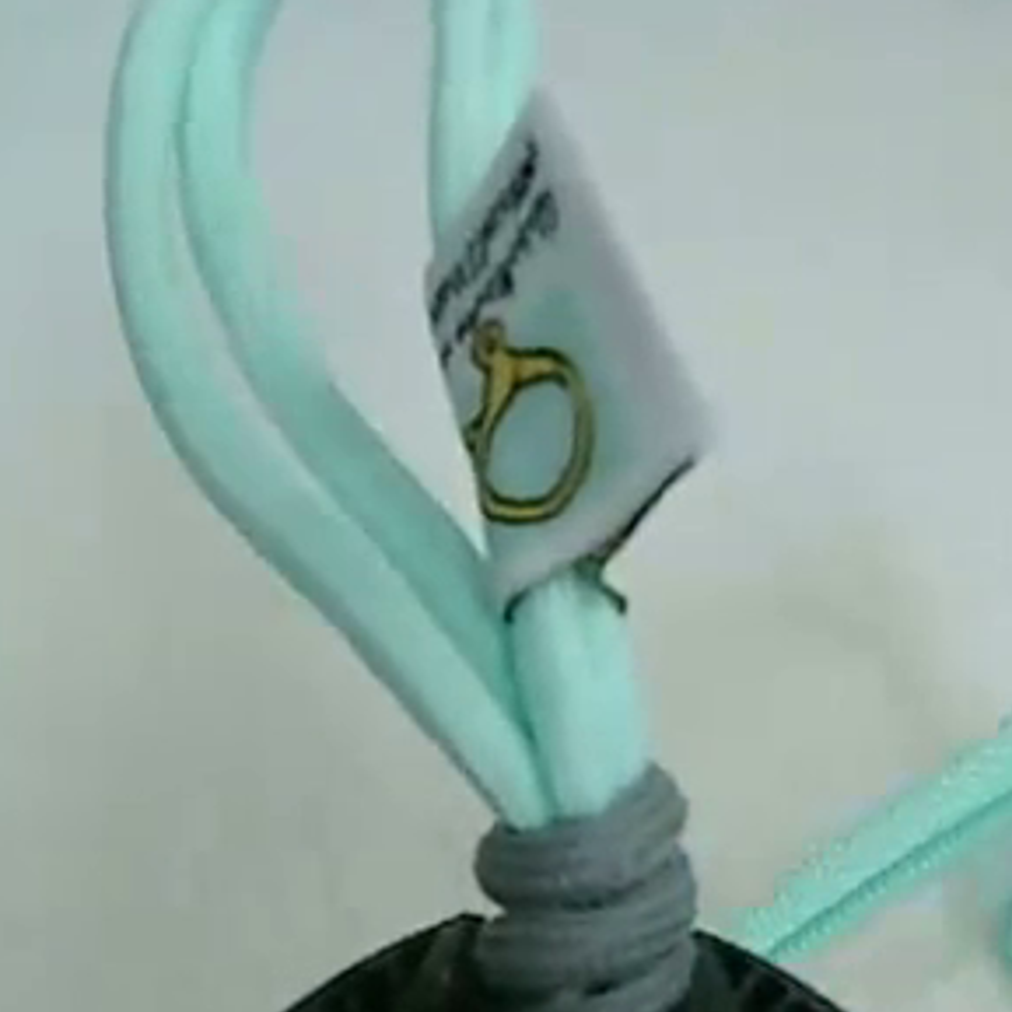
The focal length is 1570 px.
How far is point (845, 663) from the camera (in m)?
0.31
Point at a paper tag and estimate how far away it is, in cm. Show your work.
Pixel: (579, 407)
Edge pixels: (509, 135), (612, 553)
Apparent span = sqrt((612 - 509)^2 + (553 - 135)^2) = 431 px
Physical span ≈ 3.2 cm
Distance from the camera = focal length * physical span / apparent span = 1570 * 3.2 / 431 = 11.7 cm
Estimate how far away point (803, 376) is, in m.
0.34
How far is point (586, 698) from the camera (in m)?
0.12
